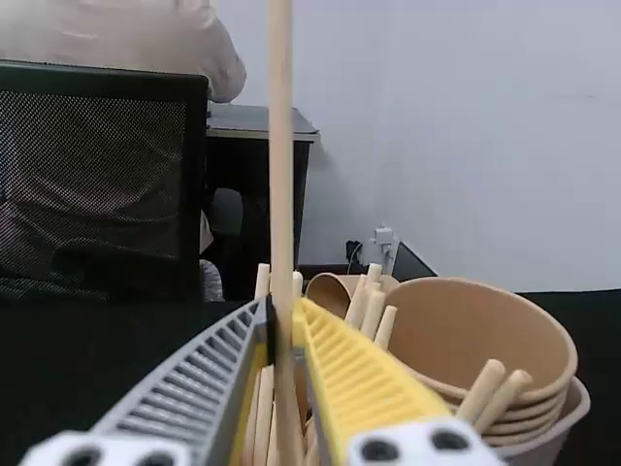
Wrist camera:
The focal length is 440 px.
**Checking: how far is the spot at pixel column 437, row 287 from my camera right now in cm?**
around 20.3 cm

**What distance is the spot at pixel column 85, row 259 from the camera at in cm?**
around 69.2 cm

**Is the spot at pixel column 151, row 232 less than 100 cm away from where the picture was taken? (Y/N)**
Y

**If I drew a straight line from the spot at pixel column 85, row 259 to the spot at pixel column 151, row 232, how long would it be in cm?**
around 10.6 cm

